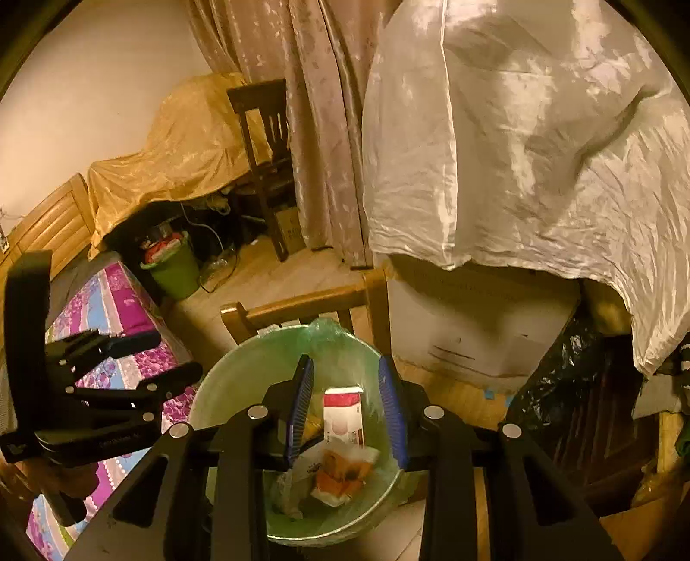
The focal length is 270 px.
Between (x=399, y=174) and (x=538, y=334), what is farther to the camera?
(x=538, y=334)

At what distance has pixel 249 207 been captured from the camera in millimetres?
1427

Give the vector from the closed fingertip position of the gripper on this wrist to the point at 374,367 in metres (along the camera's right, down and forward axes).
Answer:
(0.034, 0.046, 0.161)

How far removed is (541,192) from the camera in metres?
0.291

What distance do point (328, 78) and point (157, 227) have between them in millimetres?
1186

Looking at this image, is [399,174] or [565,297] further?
[565,297]

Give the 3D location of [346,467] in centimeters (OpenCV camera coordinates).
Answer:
(0.3, 21.7, 28.1)

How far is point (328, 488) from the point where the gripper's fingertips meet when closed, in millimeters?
243

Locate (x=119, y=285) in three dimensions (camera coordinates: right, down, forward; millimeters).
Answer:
(-720, -28, 623)

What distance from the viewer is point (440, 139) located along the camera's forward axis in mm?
273

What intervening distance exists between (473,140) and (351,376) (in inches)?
14.11

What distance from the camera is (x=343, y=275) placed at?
1.306 meters

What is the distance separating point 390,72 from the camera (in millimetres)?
325

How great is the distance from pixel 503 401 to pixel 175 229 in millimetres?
1775

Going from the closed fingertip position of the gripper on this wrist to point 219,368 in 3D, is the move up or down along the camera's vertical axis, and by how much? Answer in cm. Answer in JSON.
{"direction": "down", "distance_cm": 5.8}

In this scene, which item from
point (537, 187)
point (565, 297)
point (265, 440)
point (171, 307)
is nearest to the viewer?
point (265, 440)

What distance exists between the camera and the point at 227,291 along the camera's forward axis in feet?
4.454

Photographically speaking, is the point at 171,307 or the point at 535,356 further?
the point at 171,307

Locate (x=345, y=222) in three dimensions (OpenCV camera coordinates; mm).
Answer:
(5, -330, 1201)

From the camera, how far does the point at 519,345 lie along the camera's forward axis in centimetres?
55.4

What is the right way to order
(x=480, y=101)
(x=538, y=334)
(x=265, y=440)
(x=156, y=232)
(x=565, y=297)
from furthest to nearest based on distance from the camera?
(x=156, y=232) > (x=538, y=334) > (x=565, y=297) > (x=480, y=101) > (x=265, y=440)

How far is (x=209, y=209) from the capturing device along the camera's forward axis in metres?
1.393

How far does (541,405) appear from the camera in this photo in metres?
0.431

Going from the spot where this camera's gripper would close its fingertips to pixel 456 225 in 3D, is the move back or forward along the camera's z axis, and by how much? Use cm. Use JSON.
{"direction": "forward", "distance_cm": 16.0}

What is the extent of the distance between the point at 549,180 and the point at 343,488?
50.3 centimetres

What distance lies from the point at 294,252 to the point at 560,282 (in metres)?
1.356

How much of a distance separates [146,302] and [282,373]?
1.994ft
